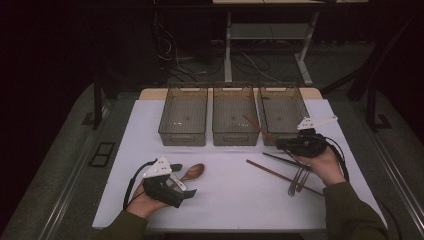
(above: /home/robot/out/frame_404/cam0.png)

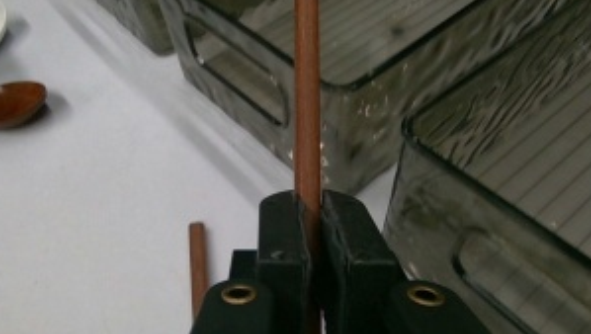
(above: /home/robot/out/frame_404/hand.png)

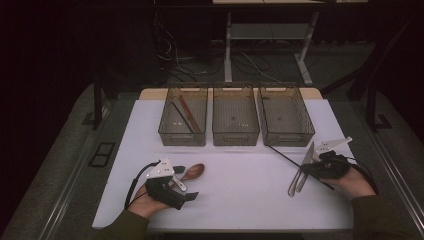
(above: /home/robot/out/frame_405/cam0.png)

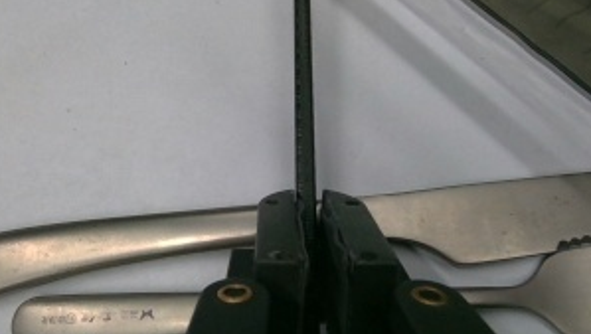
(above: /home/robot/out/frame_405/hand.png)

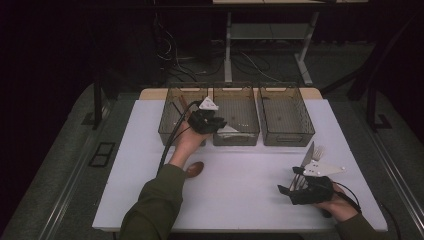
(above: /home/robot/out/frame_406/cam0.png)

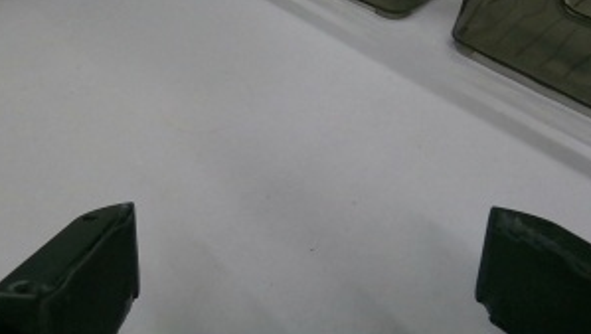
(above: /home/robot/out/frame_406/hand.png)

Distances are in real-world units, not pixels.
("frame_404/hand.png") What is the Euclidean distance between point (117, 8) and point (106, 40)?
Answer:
The distance from point (117, 8) to point (106, 40) is 26 mm.
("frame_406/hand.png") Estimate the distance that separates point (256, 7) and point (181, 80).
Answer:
The distance separating point (256, 7) and point (181, 80) is roughly 66 mm.
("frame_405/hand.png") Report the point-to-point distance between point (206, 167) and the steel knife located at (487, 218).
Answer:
Point (206, 167) and the steel knife located at (487, 218) sit about 76 mm from each other.
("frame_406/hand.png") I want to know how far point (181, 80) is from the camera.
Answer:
Point (181, 80) lies at roughly 187 mm from the camera.
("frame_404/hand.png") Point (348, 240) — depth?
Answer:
Point (348, 240) lies at roughly 79 mm from the camera.
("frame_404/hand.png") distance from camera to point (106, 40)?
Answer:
Point (106, 40) sits 327 mm from the camera.
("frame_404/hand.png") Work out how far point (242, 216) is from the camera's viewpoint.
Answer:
Point (242, 216) lies at roughly 216 mm from the camera.
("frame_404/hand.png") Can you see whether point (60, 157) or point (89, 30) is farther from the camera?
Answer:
Between point (60, 157) and point (89, 30), the greater distance from the camera belongs to point (89, 30).
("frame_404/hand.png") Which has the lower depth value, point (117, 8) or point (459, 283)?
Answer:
Between point (117, 8) and point (459, 283), the one that comes first in depth is point (459, 283).
